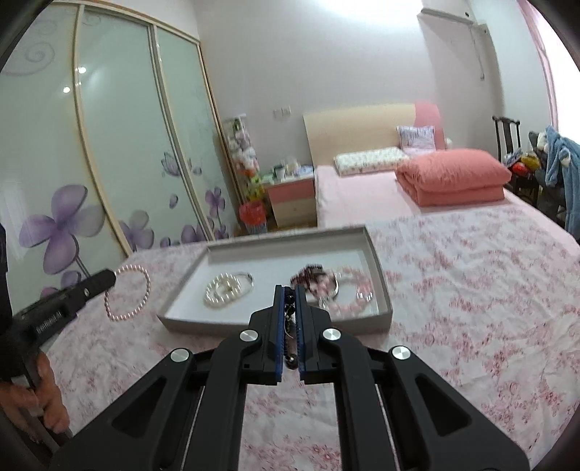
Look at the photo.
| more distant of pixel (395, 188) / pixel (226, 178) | pixel (226, 178) |
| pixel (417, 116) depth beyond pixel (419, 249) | 1.5 metres |
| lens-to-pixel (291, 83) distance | 1.9 metres |
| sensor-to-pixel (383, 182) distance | 1.5 metres |
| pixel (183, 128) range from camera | 1.5 metres |
